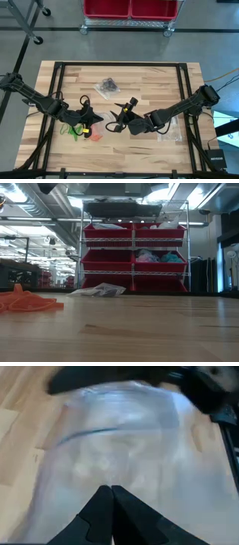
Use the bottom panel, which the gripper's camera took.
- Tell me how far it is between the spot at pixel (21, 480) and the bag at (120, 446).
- 0.185 metres
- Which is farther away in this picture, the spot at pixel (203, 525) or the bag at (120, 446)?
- the bag at (120, 446)
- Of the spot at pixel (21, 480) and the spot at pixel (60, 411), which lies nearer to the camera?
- the spot at pixel (21, 480)
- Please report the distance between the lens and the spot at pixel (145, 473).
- 0.427 metres
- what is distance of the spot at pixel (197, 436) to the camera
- 0.529 metres
